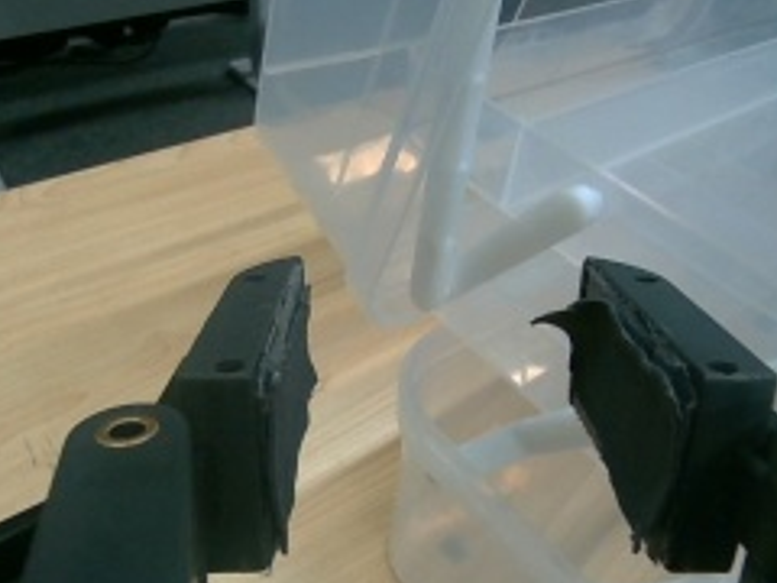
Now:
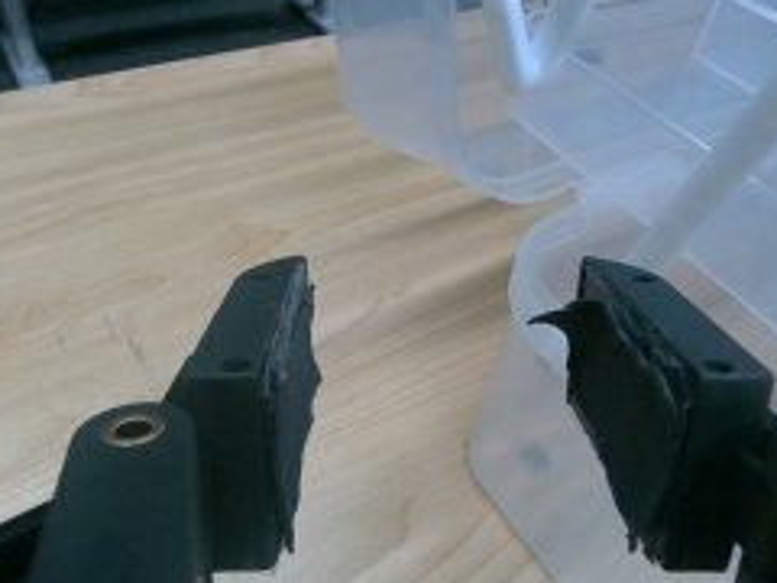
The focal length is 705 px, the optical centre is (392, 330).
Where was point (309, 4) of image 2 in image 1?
[247, 71]
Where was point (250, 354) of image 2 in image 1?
on the gripper
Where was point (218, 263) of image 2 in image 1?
[141, 373]
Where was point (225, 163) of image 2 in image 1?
[145, 269]
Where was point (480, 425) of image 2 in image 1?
[395, 524]
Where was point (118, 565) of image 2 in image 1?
on the gripper
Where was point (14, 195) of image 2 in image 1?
out of view
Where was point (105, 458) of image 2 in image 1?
on the gripper
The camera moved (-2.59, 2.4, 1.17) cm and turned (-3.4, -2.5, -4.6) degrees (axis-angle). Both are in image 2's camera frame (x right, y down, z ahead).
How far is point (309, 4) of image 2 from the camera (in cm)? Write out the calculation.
Same point in image 1: (247, 71)
Lens distortion: small
Without the rotation = (247, 71) rotated by (3.4, 2.5, 4.6) degrees = (299, 15)
Shift in y = 15 - 4 = 11 px
Pixels from centre = 15 - 330 = -315 px
Depth = (focal length * move down - pixels from centre * move ahead) / shift = (705 * 2.4 - (-315) * 1.17) / 11 = (1692 - (-368.55)) / 11 = 2060.55 / 11 = 187.3 cm
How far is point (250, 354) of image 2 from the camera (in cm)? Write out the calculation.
Same point in image 1: it moves with the camera, so can't triangulate
Estimated depth: about 8.3 cm
